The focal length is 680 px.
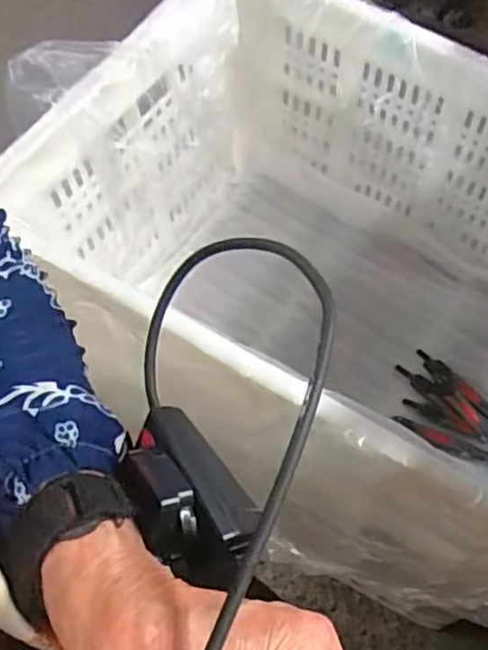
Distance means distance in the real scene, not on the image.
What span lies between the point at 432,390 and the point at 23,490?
1.588 ft

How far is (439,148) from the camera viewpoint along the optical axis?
2.048 ft

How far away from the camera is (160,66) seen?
0.577 m

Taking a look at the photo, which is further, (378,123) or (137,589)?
(378,123)

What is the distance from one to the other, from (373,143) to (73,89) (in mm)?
289

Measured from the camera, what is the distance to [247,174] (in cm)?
78.9

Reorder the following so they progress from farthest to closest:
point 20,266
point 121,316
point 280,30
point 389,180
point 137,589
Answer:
1. point 389,180
2. point 280,30
3. point 121,316
4. point 20,266
5. point 137,589

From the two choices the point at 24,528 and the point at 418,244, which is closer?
the point at 24,528

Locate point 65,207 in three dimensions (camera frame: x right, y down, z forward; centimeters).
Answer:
(-14.1, -9.3, 57.4)

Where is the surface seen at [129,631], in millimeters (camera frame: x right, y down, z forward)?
(-36, 97, 214)

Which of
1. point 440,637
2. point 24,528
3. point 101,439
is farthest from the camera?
point 440,637

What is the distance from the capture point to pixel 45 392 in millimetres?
294

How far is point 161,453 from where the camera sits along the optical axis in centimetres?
27.6

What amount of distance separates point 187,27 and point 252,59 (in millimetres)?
107

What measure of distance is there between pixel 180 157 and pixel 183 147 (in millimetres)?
11

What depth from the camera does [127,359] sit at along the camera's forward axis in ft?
1.858

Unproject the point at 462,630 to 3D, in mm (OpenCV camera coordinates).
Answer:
(275, 385, 804)

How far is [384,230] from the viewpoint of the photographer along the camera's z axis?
0.763m

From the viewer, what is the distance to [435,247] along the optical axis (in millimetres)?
733

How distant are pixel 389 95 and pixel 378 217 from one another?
164 millimetres

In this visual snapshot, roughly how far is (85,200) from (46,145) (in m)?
0.075

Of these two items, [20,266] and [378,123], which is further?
[378,123]

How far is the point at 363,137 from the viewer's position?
672 mm
